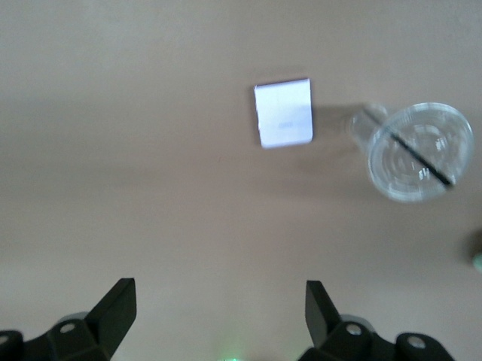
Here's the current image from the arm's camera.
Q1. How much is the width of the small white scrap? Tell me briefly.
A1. 2.9 inches wide.

